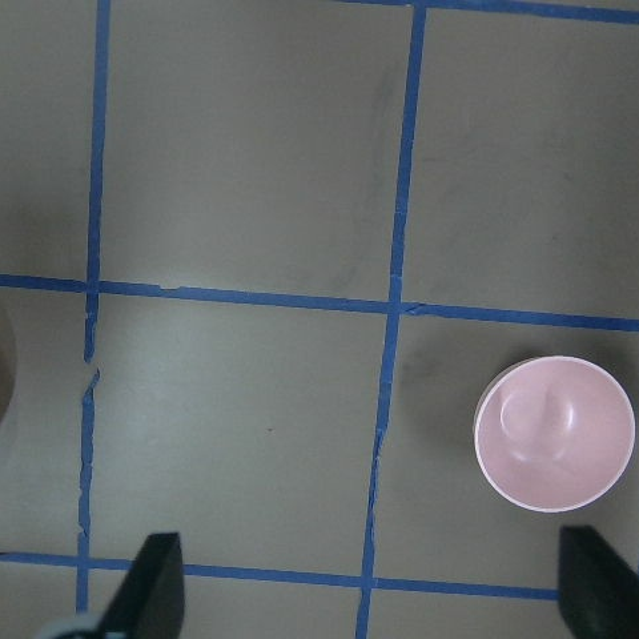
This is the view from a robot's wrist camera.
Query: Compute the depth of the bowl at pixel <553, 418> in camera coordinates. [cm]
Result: 50.9 centimeters
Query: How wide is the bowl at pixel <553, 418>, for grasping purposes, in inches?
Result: 4.7 inches
